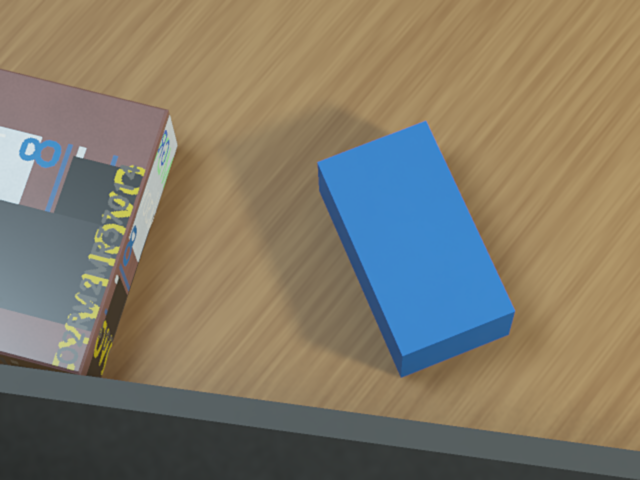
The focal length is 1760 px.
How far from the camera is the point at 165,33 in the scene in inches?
23.09

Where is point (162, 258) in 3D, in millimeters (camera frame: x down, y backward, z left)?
(6, -559, 50)

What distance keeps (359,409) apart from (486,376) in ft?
0.133

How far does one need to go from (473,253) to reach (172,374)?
0.100 meters

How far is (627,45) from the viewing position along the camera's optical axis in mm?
581

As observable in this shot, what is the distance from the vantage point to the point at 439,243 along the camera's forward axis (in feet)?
1.749

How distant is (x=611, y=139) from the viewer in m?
0.570

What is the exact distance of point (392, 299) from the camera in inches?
20.77

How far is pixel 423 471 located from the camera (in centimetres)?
43.5

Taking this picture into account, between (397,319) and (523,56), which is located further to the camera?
(523,56)

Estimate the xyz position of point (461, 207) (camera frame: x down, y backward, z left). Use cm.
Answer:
(-1.0, -53.7, -4.3)

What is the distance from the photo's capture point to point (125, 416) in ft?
1.397

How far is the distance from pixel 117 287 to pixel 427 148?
0.342 ft

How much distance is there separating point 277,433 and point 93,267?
12.8 cm

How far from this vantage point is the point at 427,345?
1.714 ft

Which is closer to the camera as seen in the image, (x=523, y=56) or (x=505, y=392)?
(x=505, y=392)

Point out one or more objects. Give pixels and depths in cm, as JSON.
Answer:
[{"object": "block", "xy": [414, 249], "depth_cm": 53.3}]
